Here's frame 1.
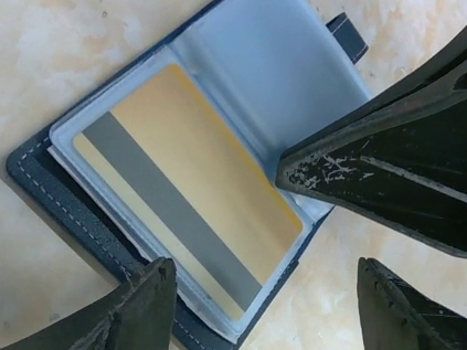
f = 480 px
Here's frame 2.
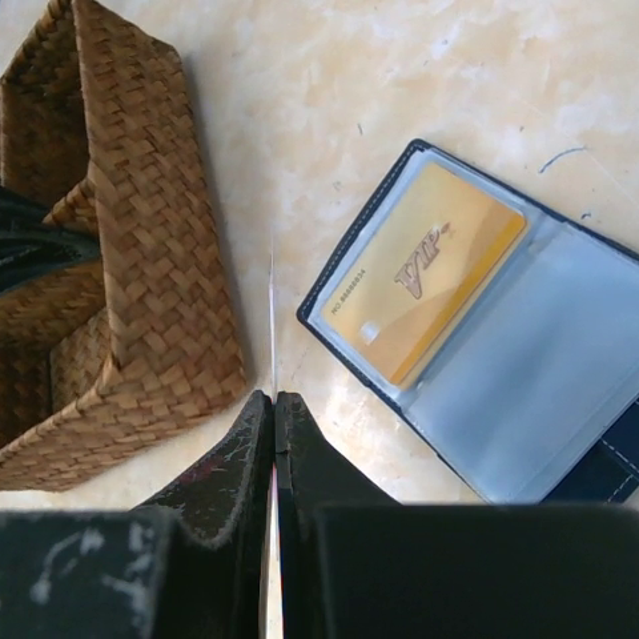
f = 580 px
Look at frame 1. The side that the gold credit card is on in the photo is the left.
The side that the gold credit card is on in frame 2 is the right.
